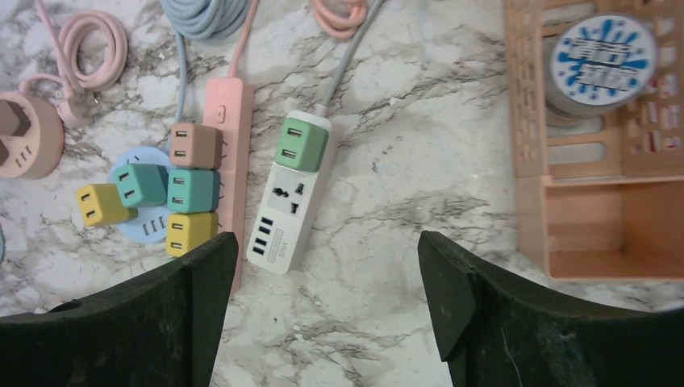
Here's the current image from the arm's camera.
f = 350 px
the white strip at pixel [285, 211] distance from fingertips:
0.197 m.
